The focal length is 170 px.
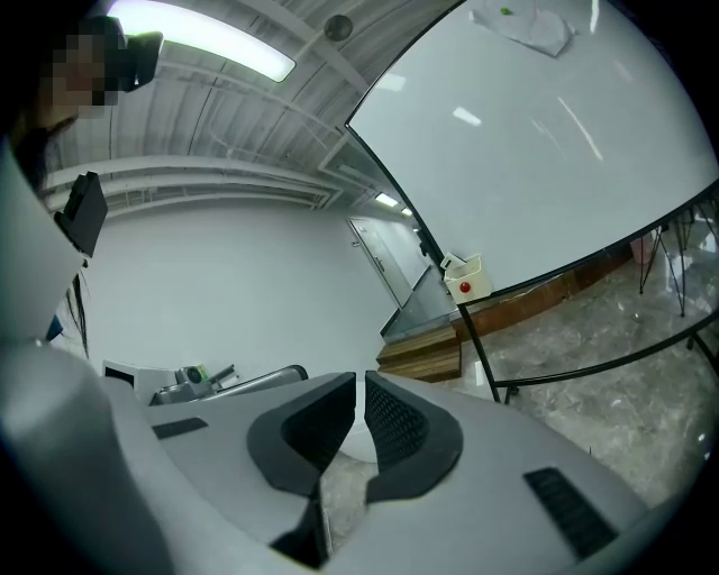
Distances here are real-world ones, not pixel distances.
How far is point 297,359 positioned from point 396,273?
257.6cm

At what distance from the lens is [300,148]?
5.367 ft

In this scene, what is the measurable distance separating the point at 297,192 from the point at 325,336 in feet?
6.346

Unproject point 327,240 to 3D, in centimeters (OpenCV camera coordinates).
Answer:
(-49.1, -64.3, 234.9)

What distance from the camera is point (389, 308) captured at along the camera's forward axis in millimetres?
2721

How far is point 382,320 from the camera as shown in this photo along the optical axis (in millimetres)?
2466

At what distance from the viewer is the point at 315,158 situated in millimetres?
1877

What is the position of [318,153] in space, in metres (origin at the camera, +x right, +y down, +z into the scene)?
(-0.555, -1.695, 1.816)

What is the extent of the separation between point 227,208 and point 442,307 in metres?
2.891

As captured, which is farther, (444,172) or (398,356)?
(398,356)

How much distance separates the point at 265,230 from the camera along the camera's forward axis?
1.682 metres

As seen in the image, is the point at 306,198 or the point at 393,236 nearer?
the point at 306,198

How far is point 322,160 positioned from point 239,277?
5.186 feet

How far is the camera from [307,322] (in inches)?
63.39

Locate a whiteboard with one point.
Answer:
(539, 147)

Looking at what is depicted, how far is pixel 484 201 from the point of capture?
391 mm

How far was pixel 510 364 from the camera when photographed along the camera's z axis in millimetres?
975
